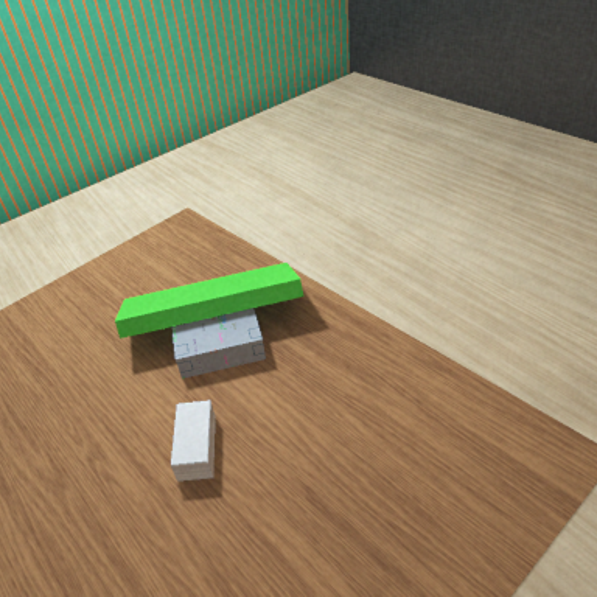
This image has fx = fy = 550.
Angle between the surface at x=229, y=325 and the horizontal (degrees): 0 deg
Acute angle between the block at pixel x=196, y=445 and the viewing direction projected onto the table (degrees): 1 deg
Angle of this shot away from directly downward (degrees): 49 deg
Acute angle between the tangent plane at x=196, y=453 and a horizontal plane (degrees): 0 deg
